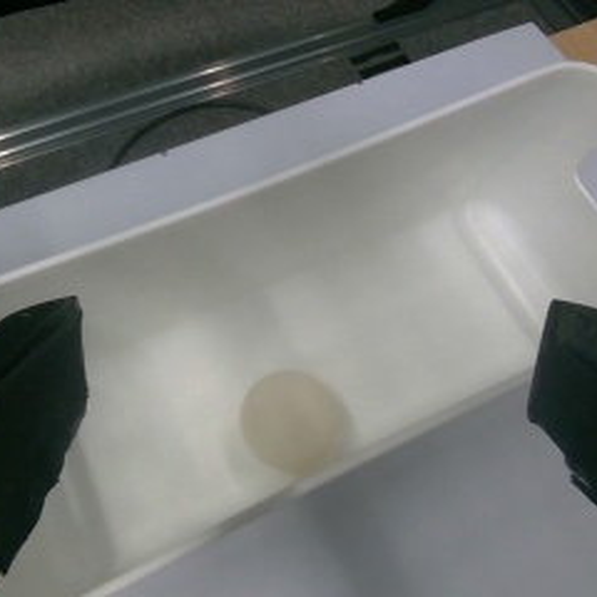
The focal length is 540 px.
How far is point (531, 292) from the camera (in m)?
0.264
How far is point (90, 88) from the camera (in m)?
1.196
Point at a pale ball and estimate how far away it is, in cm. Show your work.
Location: (294, 419)
Opposite edges: (248, 447), (341, 400)
Size in pixels = sqrt((341 - 248)^2 + (447 - 400)^2) = 104 px
True size: about 4.7 cm
Distance = focal length * true size / size in pixels = 540 * 4.7 / 104 = 24.4 cm
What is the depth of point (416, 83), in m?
0.320
